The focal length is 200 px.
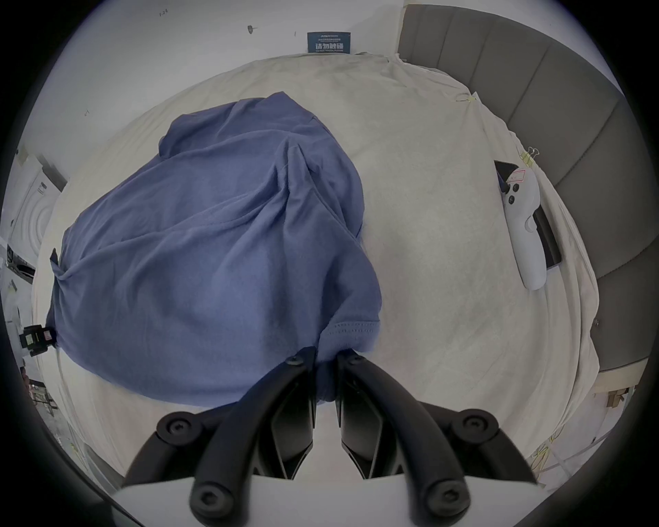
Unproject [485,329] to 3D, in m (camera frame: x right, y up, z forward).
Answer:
(0.131, -0.055, 0.124)

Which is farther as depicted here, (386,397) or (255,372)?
(255,372)

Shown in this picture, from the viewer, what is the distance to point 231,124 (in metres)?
0.19

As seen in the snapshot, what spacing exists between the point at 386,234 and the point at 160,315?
21.8cm

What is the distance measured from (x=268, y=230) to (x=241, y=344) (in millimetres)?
92

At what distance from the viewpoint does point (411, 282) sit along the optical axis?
0.456 feet

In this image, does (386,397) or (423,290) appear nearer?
(386,397)

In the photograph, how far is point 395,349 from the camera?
124 millimetres

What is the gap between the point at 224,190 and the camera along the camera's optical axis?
166 millimetres

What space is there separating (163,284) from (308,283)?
0.14m

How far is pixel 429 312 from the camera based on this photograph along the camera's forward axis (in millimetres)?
132

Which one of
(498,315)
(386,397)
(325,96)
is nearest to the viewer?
(386,397)

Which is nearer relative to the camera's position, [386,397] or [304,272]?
[386,397]

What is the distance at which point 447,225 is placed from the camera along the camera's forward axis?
153mm

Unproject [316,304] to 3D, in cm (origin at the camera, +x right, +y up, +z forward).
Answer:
(-0.9, -2.8, 13.1)

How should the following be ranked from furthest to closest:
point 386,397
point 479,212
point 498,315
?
point 479,212 > point 498,315 > point 386,397

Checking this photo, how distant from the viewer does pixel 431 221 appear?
154 mm

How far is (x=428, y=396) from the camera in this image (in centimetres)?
11.0

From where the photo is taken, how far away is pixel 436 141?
7.48 inches

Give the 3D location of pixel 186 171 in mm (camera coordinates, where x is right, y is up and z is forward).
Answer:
(-171, 111, 175)

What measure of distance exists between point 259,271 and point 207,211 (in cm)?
8.4

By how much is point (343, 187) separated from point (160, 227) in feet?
0.64

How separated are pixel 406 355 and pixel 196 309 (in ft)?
0.56
